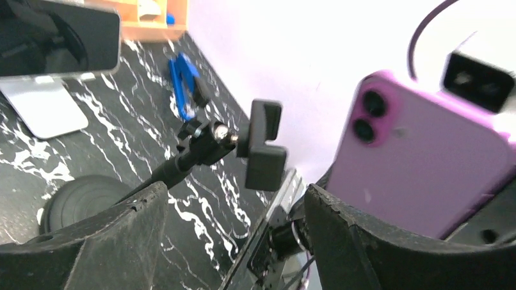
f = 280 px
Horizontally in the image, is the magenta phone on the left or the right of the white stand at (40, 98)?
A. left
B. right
B
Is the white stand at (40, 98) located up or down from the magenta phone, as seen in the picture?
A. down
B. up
B
